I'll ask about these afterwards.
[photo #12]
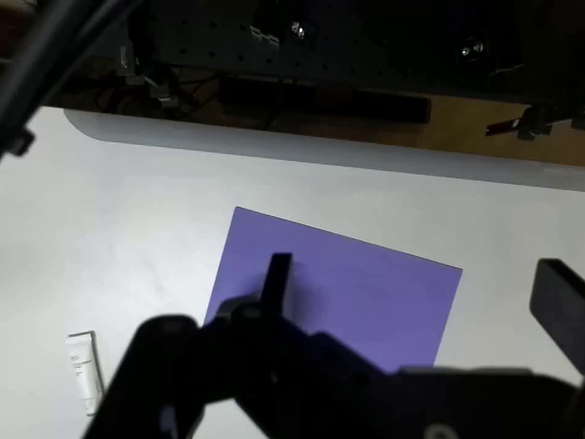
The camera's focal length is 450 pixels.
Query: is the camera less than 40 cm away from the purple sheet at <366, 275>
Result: No
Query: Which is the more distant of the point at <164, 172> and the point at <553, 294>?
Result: The point at <164, 172> sits farther back.
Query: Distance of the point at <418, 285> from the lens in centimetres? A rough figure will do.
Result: About 61 cm.
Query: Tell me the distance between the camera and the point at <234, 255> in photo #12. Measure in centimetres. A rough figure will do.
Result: Maybe 61 cm.
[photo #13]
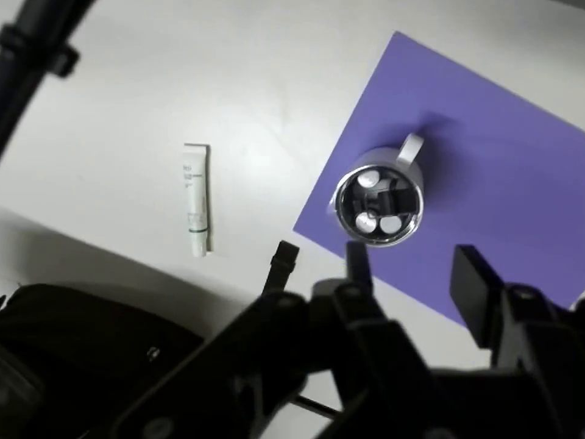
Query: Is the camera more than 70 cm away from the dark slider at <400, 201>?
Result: No
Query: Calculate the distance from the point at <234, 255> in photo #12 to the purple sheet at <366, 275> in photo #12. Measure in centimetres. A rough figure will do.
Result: Roughly 18 cm in a straight line.
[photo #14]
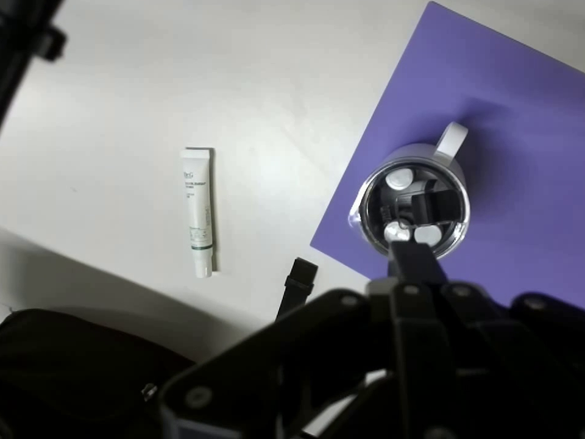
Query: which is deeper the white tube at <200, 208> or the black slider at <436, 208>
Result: The white tube sits farther back.
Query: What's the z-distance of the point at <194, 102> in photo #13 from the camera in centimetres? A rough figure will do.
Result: The camera is 55 cm from the point at <194, 102> in photo #13.
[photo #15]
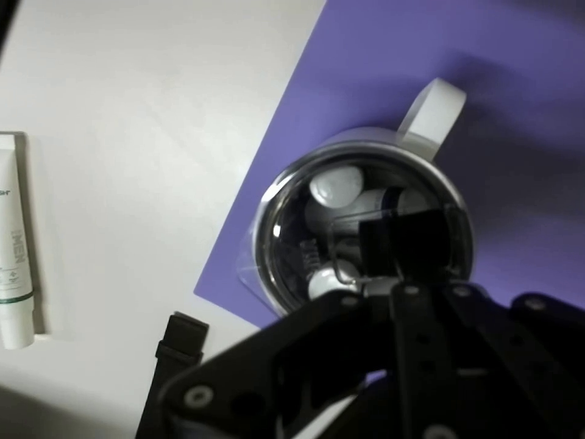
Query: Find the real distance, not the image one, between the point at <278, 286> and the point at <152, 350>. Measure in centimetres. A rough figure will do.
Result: I get 18 cm.
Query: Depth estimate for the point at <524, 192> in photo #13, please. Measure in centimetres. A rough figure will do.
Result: About 47 cm from the camera.
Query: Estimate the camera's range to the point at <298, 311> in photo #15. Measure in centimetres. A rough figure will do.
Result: I'd say 12 cm.
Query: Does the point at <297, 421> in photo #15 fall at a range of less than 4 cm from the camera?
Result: No
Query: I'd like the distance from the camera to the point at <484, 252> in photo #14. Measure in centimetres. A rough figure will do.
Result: Looks like 42 cm.
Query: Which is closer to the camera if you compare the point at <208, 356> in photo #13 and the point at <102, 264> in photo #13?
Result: The point at <208, 356> in photo #13 is nearer.
